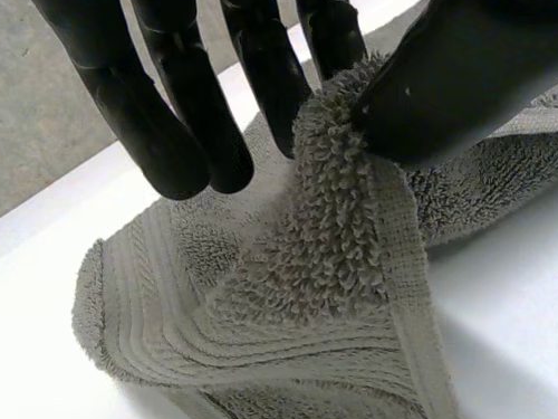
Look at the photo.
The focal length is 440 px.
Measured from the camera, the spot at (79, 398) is 0.249 m away.
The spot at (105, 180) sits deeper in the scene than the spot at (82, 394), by 0.269 m.
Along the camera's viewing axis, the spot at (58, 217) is 0.498 m out.
